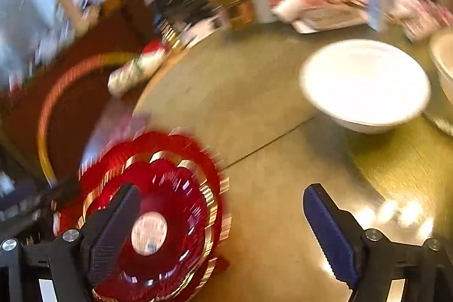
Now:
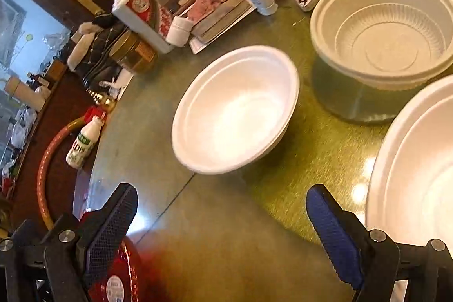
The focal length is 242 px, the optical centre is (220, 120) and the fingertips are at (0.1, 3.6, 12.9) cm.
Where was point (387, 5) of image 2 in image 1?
out of view
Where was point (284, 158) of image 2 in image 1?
[386, 142]
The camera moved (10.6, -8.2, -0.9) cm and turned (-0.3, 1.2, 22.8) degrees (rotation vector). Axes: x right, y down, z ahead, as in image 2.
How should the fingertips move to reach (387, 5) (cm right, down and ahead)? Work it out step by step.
Same point in image 1: out of view, so can't triangulate
Estimated depth ≈ 19.3 cm
Right of the camera ≈ 18.1 cm
Down from the camera ≈ -12.4 cm
From the fingertips = (right, down, depth) - fingertips = (18.1, -12.4, 19.3) - (0.1, 3.6, 12.9) = (18.0, -16.0, 6.4) cm
Is that point where the fingertips would close? no
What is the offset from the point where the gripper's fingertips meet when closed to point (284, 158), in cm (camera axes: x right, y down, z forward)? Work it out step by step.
Same point in image 1: (386, 142)
Lens distortion: too large to triangulate
Estimated depth ≈ 21.8 cm
Right of the camera ≈ 6.0 cm
Down from the camera ≈ 3.6 cm
From the fingertips = (right, down, depth) - fingertips = (6.0, 3.6, 21.8) - (0.1, 3.6, 12.9) = (5.9, 0.0, 8.9) cm
Is that point where the fingertips would close? no
